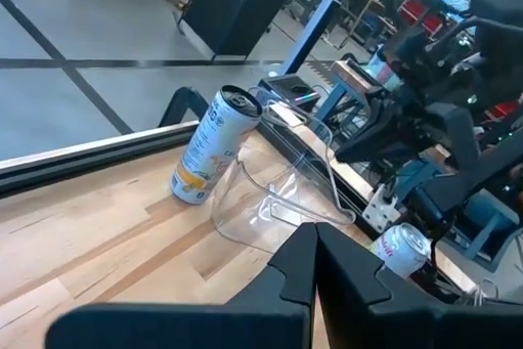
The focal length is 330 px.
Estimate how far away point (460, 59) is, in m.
0.310
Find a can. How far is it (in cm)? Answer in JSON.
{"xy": [232, 116], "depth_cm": 35.8}
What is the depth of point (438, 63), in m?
0.305
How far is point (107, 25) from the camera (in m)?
2.275
